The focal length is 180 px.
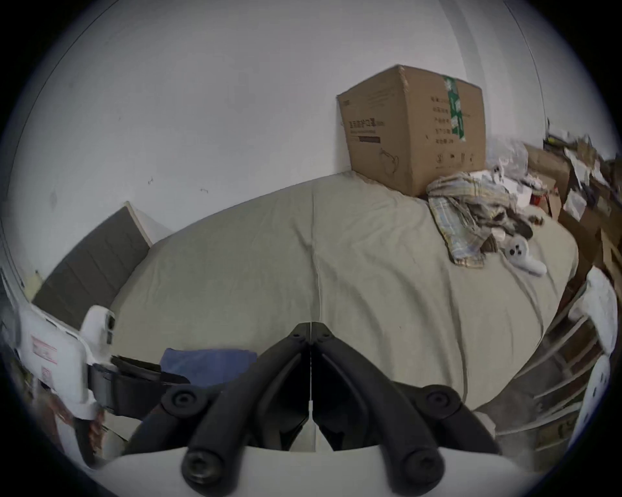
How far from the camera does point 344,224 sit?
54.1 centimetres

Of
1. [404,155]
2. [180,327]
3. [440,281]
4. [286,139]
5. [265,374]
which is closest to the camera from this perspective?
[265,374]

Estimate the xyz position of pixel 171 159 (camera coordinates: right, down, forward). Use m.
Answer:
(-0.828, -0.535, 0.806)

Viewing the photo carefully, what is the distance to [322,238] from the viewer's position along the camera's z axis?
0.507m

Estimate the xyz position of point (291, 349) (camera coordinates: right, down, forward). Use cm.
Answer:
(-1.0, 4.9, 8.1)

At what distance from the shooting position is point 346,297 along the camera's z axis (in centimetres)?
32.8

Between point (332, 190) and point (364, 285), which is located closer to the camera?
point (364, 285)

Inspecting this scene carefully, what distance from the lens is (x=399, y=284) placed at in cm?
31.7

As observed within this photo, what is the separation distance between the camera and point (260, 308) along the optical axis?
1.154 feet

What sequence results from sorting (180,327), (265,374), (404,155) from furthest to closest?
1. (404,155)
2. (180,327)
3. (265,374)

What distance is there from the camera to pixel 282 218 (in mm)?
687

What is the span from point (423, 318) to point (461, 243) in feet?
0.746

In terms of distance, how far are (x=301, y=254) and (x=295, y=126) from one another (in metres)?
0.837

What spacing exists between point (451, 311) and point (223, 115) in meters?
1.233

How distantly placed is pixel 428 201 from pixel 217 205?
1.108 m

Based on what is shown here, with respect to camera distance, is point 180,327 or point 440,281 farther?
point 180,327

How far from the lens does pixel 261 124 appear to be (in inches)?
33.66

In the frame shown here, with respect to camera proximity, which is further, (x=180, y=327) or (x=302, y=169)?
(x=302, y=169)

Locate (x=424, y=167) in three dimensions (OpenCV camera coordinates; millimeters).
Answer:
(413, -298, 545)

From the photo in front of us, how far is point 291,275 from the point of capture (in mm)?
413

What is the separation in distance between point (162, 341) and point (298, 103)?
1.206 metres

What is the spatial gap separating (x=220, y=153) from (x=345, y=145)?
750 millimetres

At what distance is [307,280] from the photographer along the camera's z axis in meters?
0.388
